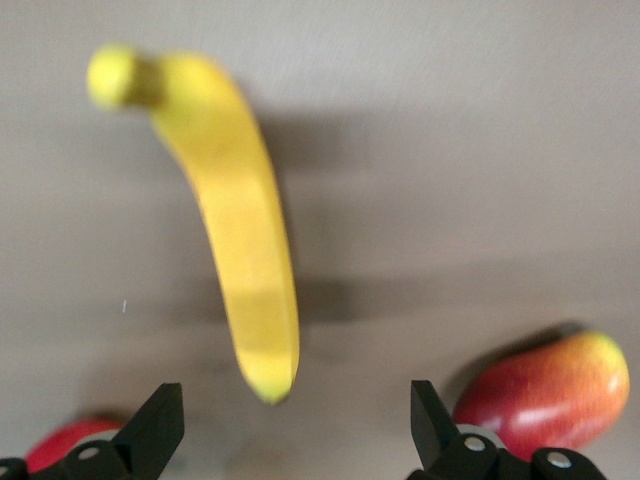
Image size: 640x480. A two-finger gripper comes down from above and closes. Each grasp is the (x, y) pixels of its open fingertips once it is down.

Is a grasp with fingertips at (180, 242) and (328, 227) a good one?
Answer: Yes

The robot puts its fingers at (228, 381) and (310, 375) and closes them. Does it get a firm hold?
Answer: No

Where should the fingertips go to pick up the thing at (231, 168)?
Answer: [[202, 244], [306, 226]]

